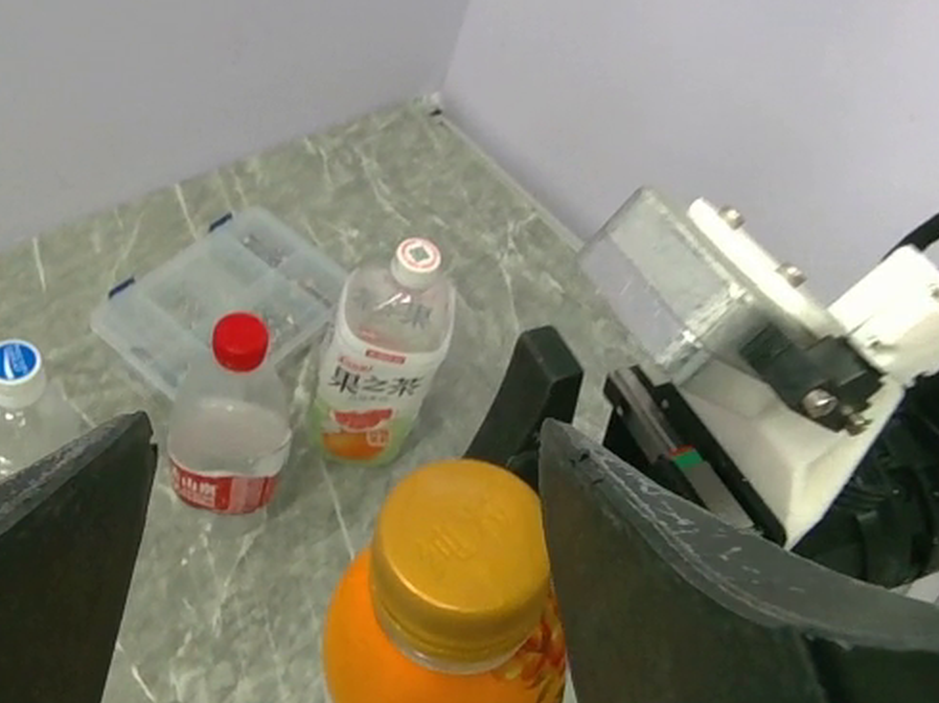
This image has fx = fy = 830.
If image x increased to the left instead, would the x of the white-labelled bottle @ (389, 334) minus the x of the red cap @ (242, 332) be positive or negative?
[1] positive
[2] negative
2
If someone at the camera is told to take the rightmost of the two, which do they pick, the red cap @ (242, 332) or the white-labelled bottle @ (389, 334)?
[1] the white-labelled bottle
[2] the red cap
1
